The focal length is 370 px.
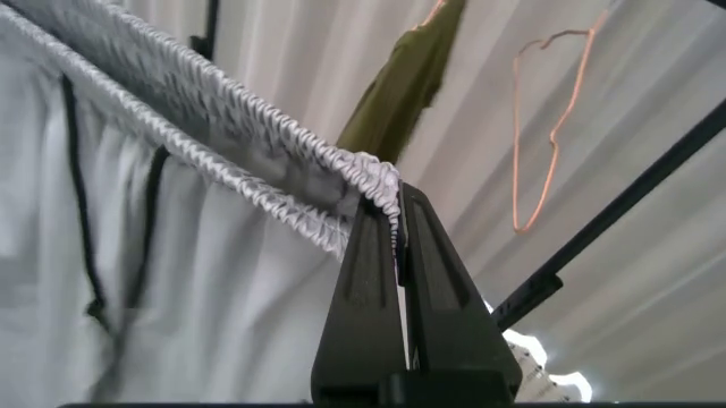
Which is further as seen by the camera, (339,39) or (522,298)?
(339,39)

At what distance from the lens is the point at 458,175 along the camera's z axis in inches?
48.38

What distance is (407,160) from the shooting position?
1.308m

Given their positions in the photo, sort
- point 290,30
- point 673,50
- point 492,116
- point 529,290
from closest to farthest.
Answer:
point 529,290
point 673,50
point 492,116
point 290,30

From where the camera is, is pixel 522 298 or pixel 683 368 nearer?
pixel 522 298

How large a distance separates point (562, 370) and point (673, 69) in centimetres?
104.6

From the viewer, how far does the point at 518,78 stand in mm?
999

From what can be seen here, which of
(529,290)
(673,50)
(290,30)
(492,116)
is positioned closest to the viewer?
(529,290)

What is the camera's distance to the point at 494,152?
1129mm

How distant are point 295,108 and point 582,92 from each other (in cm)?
99.1

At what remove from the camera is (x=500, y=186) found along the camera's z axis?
1.166 meters

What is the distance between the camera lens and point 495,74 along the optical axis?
3.366ft

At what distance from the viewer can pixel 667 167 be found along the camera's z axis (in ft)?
1.533

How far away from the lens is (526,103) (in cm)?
101.6

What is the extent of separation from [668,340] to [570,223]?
0.460m

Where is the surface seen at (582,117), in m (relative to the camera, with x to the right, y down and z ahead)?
(0.589, -0.227, 0.960)

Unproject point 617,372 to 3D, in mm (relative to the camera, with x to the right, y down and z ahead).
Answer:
(876, 576, 1225)

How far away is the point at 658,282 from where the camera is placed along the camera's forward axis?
1.028 m

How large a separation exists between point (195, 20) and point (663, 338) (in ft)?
6.541

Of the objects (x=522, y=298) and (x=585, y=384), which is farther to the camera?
(x=585, y=384)

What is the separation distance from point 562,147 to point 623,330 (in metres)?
0.637

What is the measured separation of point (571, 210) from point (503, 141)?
11.33 inches

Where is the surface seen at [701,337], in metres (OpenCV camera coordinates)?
(0.978, 0.385, 1.032)
